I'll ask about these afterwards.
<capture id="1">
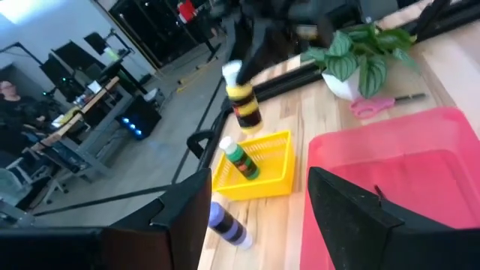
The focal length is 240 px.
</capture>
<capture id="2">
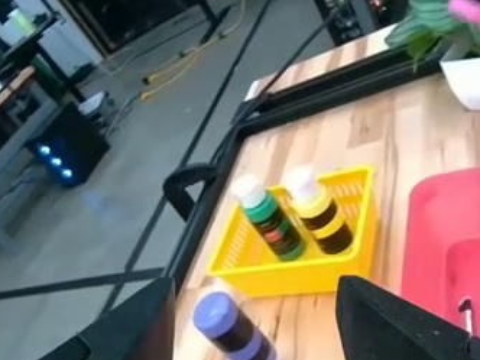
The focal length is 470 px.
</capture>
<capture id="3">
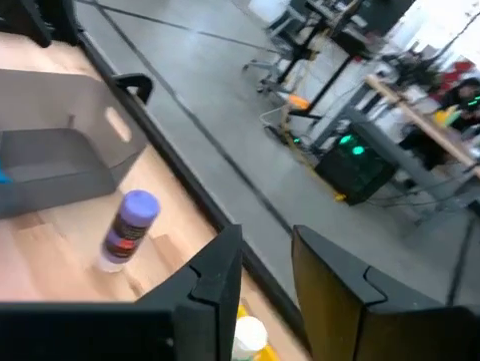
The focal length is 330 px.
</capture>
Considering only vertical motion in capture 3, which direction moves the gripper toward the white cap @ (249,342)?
Down.

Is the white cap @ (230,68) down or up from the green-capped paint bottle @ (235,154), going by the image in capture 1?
Up.

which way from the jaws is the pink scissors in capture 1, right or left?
Right.

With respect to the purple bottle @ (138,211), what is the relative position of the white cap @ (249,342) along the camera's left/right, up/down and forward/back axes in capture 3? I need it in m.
Right by 0.095 meters, down by 0.096 meters, back by 0.034 meters.

